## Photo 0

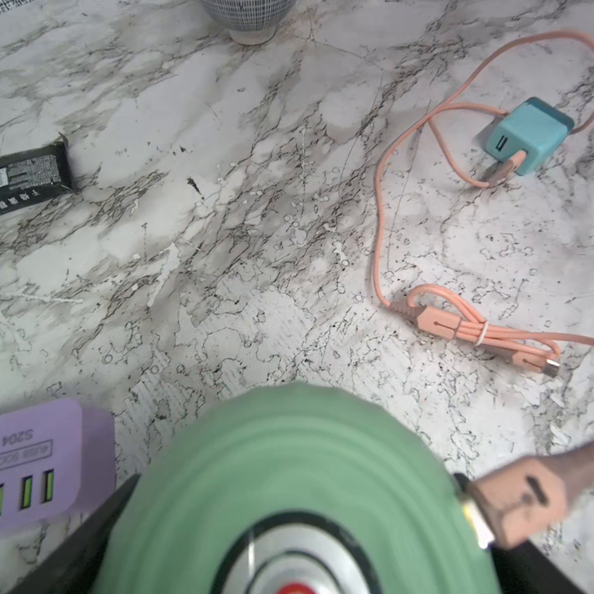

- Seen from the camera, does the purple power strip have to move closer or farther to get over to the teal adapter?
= farther
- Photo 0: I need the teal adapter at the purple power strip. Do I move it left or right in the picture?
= left
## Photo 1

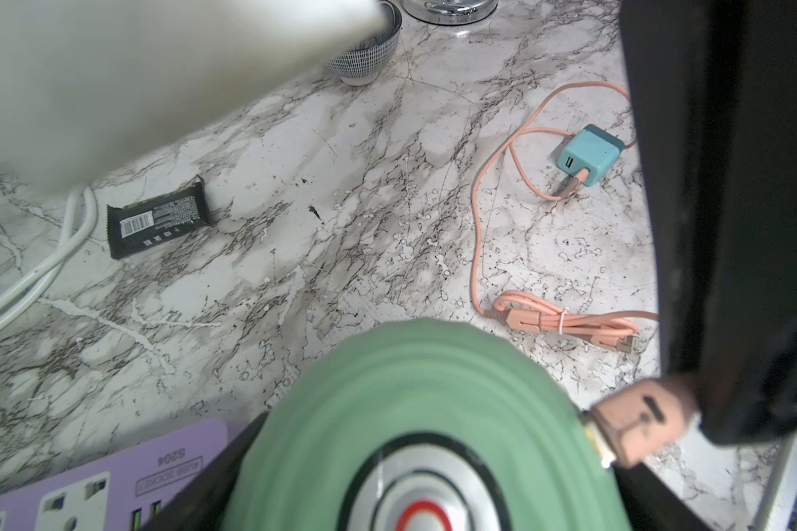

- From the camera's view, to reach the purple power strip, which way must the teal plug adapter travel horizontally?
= left
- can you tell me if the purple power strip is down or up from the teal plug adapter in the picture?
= down
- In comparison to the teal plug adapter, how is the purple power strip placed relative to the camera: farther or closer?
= closer
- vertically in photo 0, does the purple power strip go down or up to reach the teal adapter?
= up
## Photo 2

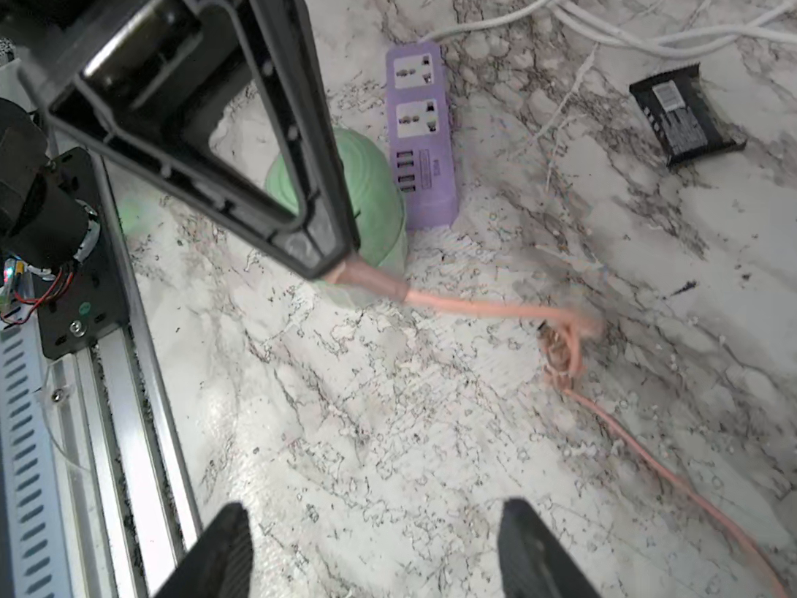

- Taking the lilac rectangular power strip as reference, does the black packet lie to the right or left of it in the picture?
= right
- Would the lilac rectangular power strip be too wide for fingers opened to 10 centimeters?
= No.
